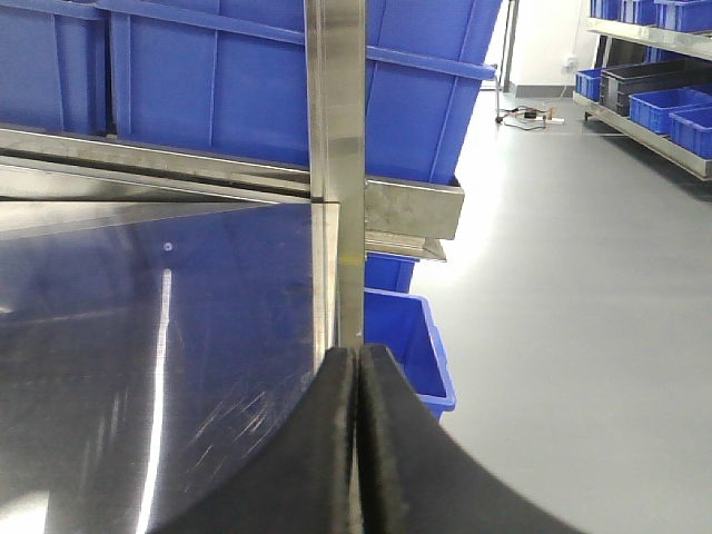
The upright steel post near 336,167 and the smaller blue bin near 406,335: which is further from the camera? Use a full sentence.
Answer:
From the camera's viewpoint, the farther of the upright steel post near 336,167 and the smaller blue bin near 406,335 is the smaller blue bin.
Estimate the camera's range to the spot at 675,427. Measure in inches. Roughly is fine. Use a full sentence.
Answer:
Measured from the camera, the spot at 675,427 is 55 inches away.
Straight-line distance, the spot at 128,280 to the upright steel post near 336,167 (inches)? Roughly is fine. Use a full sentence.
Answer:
The direct distance between the spot at 128,280 and the upright steel post near 336,167 works out to 10 inches.
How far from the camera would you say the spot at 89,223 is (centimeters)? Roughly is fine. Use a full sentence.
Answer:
The camera sees the spot at 89,223 at a depth of 58 centimeters.
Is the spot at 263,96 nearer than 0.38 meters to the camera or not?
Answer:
no
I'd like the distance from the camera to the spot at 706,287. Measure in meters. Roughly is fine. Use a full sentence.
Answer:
The distance from the camera to the spot at 706,287 is 2.04 meters.
